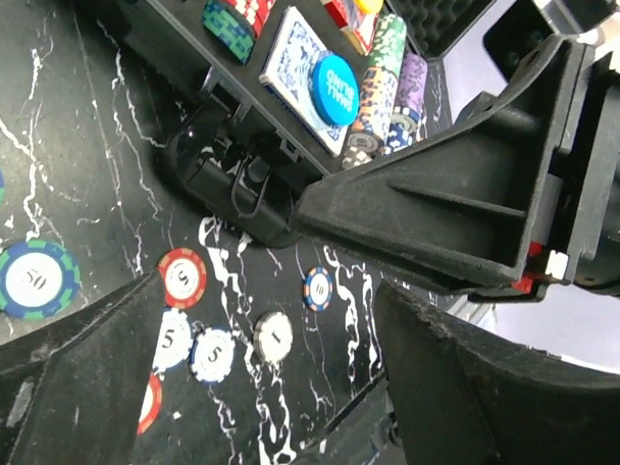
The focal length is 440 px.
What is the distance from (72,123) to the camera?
23.4 centimetres

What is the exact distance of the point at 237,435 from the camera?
31.8 cm

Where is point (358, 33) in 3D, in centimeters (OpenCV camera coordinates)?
(4.0, -16.7, 37.2)

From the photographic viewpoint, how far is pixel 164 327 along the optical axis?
0.890ft

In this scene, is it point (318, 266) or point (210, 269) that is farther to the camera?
point (318, 266)

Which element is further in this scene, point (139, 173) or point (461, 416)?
point (139, 173)

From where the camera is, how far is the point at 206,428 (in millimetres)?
296

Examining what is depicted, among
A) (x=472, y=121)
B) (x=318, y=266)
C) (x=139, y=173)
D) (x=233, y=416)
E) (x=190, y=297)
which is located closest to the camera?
(x=472, y=121)

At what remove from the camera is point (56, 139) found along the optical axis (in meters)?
0.23

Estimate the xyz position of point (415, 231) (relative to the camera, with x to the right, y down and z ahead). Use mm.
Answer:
(39, 0, 168)

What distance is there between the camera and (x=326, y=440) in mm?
406

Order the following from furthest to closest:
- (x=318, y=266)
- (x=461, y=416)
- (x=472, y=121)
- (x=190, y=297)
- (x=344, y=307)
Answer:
(x=344, y=307) → (x=318, y=266) → (x=190, y=297) → (x=472, y=121) → (x=461, y=416)

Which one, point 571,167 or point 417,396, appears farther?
point 571,167

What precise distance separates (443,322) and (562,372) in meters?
0.03

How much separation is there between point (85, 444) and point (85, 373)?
1.5 cm

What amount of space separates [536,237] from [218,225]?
21.1 cm

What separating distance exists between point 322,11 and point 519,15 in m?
0.16

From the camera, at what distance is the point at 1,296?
7.72 inches

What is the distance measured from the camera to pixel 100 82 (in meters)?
0.25

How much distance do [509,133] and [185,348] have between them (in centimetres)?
22.3

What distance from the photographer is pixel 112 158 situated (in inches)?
9.94

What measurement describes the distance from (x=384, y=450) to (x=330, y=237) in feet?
1.30

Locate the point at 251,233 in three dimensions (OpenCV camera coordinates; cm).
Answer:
(-4.4, 0.0, 32.5)
